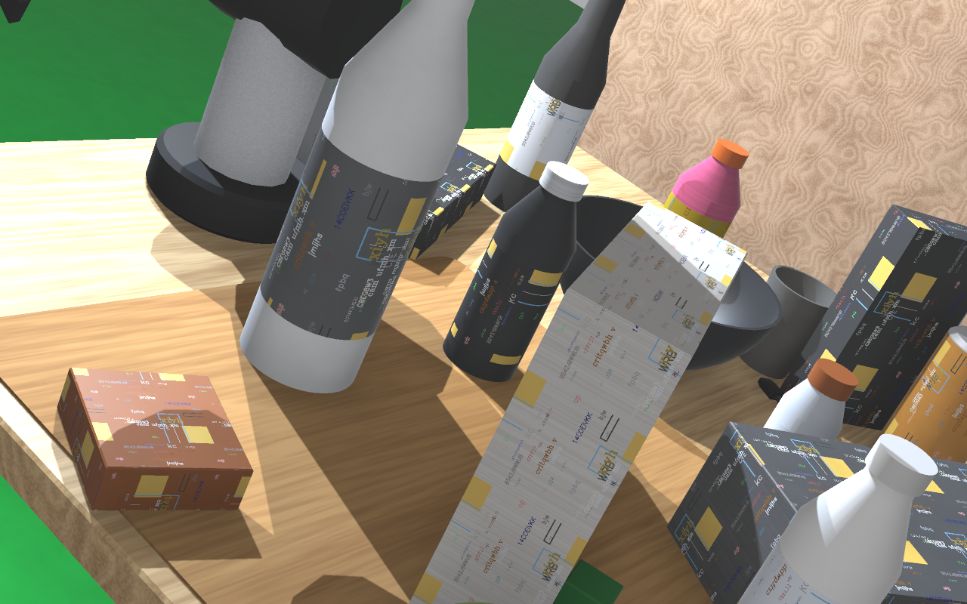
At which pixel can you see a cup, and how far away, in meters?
[793, 322], 1.062 meters

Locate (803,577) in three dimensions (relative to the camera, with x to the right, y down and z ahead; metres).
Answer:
(0.151, 0.130, 0.610)

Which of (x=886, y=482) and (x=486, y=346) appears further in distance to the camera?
(x=486, y=346)

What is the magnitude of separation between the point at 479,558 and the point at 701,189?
0.575m

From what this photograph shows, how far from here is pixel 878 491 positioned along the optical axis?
598mm

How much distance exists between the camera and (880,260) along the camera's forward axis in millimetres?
1004

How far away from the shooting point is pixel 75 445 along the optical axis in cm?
64.1

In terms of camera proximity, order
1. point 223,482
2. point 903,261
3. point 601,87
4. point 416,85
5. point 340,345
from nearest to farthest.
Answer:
point 223,482 → point 416,85 → point 340,345 → point 903,261 → point 601,87

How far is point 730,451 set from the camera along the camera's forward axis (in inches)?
30.39

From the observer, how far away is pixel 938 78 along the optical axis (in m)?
1.195

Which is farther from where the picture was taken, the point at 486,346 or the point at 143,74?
the point at 143,74

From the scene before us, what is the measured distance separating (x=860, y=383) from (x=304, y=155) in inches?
19.15

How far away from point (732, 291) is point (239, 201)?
424mm

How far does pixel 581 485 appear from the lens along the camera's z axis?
22.86 inches

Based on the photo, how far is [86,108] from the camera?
2.791 metres

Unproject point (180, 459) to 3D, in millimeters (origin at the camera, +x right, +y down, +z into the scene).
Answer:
(-148, 77, 630)

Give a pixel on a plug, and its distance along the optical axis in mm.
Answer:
(770,389), 1054 mm

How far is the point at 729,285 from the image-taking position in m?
0.640

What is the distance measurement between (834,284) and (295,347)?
69.0 cm
